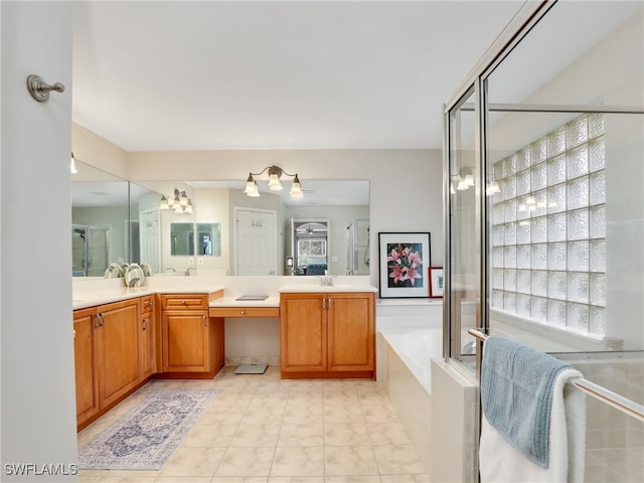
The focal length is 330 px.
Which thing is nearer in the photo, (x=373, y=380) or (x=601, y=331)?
(x=601, y=331)

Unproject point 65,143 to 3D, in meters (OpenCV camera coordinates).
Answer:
(-0.77, -0.29, 0.99)

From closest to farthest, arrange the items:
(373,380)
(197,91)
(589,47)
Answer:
1. (589,47)
2. (197,91)
3. (373,380)

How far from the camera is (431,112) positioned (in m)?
2.68

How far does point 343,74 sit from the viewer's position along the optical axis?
2.10 meters

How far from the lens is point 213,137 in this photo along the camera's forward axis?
3186mm

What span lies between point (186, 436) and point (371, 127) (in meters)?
2.82

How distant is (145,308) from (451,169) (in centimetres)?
281

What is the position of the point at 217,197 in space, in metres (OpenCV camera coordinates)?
(-1.15, -0.49, 3.65)

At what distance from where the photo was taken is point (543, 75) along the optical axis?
1799 millimetres

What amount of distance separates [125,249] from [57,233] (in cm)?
278

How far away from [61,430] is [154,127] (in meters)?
2.60

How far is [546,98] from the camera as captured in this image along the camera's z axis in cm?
180

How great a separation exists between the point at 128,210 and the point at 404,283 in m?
3.03

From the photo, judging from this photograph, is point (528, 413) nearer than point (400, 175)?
Yes

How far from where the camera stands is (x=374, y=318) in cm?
320

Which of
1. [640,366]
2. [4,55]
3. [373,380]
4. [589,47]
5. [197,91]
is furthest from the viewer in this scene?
[373,380]

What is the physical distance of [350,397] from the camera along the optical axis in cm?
279

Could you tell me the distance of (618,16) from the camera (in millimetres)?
1512

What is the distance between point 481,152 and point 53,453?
1682mm

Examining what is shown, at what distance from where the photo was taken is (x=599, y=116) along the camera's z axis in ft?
5.12

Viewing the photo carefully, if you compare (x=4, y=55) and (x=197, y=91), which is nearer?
(x=4, y=55)

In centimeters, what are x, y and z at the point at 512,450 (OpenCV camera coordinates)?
(55, 61, 96)
